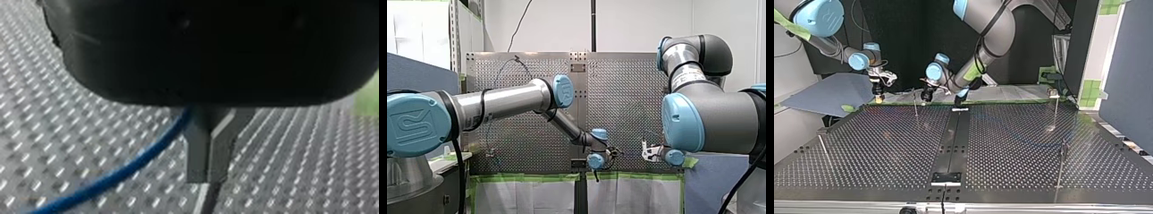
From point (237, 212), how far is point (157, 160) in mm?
61

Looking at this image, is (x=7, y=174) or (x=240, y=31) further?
(x=7, y=174)

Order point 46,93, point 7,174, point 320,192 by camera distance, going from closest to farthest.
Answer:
1. point 7,174
2. point 320,192
3. point 46,93

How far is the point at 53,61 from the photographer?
43.5cm

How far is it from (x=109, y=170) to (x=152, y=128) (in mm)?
87

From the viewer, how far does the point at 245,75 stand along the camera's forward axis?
3.59 inches

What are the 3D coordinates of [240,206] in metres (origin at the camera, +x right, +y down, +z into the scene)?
(0.027, 0.053, 0.271)

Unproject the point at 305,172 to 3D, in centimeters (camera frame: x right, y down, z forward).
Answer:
(7.8, 4.4, 34.8)

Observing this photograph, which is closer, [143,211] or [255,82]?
[255,82]

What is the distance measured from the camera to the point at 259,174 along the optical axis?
322 millimetres

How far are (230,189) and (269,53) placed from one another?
207 mm

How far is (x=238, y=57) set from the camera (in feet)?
0.291

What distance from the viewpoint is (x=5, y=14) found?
0.561 metres

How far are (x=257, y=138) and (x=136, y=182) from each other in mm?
149

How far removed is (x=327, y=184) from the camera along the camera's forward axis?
0.336 metres

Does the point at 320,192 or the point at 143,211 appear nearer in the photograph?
the point at 143,211

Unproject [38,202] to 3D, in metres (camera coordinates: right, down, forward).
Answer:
(-0.066, 0.042, 0.221)

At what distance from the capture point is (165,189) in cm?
27.0

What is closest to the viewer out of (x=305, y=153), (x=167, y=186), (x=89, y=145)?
(x=167, y=186)

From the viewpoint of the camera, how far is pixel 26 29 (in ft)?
1.700

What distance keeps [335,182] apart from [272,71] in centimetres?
27.3

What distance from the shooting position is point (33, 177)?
0.241 metres
